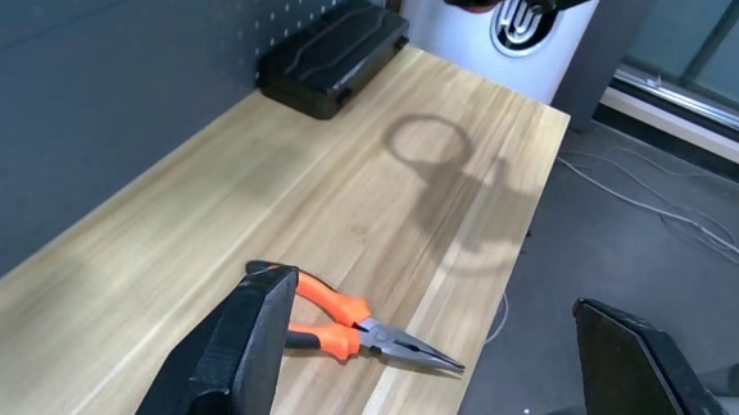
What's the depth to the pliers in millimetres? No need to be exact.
Approximately 333 mm
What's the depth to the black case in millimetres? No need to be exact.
Approximately 464 mm
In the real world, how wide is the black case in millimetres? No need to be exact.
Approximately 79 mm
